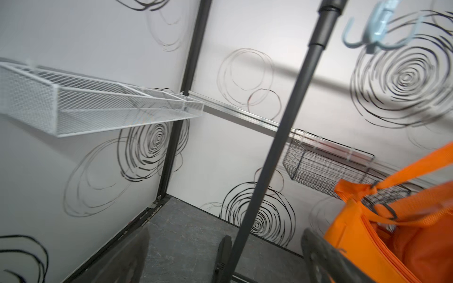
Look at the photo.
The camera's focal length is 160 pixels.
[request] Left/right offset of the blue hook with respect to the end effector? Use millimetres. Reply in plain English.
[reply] To be in line with the blue hook, the fingertips should slide 204 millimeters to the right.
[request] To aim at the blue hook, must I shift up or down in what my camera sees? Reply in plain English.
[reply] Pointing the TCP at the blue hook means moving it in the image up.
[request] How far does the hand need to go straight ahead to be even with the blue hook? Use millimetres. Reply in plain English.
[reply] The remaining forward travel before the fingers are even with the blue hook is 193 millimeters.
